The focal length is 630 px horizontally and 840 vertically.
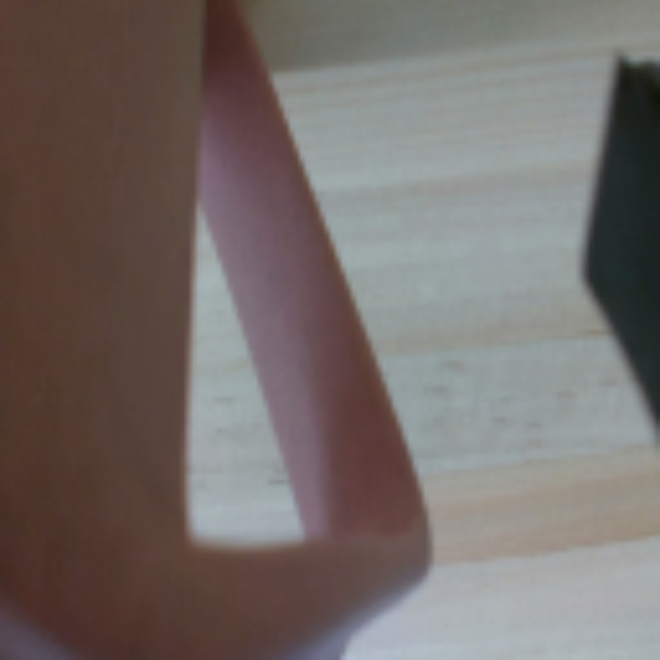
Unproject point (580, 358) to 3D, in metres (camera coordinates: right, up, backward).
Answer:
(0.064, -0.006, -0.164)

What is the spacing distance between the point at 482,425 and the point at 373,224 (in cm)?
6.0

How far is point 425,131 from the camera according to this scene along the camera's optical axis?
0.127m

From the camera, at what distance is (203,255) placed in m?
0.134

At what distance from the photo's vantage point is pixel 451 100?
124mm

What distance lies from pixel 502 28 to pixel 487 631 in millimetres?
166

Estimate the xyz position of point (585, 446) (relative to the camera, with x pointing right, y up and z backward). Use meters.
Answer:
(0.072, -0.025, -0.182)

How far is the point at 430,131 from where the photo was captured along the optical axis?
12.7 centimetres

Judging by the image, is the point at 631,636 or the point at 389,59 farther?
the point at 631,636

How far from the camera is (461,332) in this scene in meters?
0.155

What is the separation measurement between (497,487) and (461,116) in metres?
0.093

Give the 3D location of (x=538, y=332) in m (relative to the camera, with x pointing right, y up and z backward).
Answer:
(0.051, -0.001, -0.158)

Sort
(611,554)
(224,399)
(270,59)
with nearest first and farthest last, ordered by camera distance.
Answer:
(270,59) → (224,399) → (611,554)

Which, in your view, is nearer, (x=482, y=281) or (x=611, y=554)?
(x=482, y=281)

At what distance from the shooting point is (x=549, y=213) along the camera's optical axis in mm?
140

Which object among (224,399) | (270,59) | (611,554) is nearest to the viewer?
(270,59)

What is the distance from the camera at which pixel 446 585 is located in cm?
20.9

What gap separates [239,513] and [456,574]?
7.5 centimetres

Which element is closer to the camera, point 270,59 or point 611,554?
point 270,59

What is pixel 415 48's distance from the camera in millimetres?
118

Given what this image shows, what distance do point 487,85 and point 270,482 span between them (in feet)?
0.313

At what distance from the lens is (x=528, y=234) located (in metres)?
0.142
